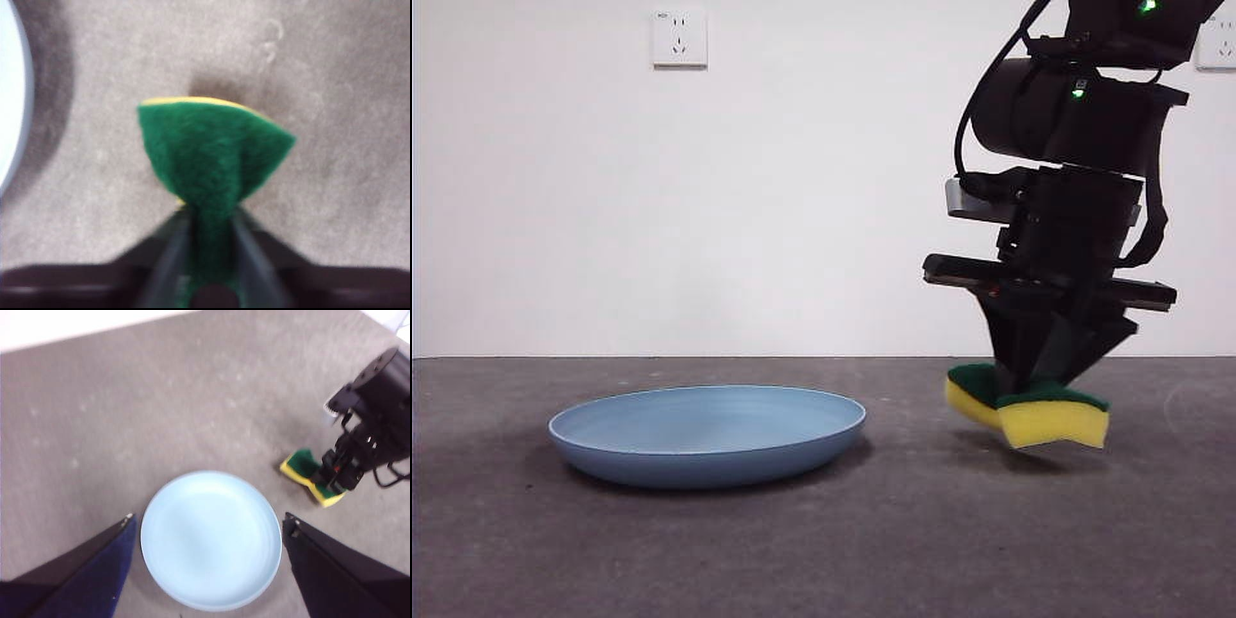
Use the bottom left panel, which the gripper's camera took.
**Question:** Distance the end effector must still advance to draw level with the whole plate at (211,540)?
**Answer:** Along the gripper's pointing direction, the whole plate at (211,540) lies ahead of the fingertips by 25.2 centimeters.

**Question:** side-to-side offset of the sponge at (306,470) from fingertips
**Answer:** For the fingers to line up with the sponge at (306,470), the hand should shift 16.4 centimeters to the right.

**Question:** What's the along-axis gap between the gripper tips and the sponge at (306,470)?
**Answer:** In the gripper's forward direction, the gap from the tips to the sponge at (306,470) measures 34.6 centimeters.

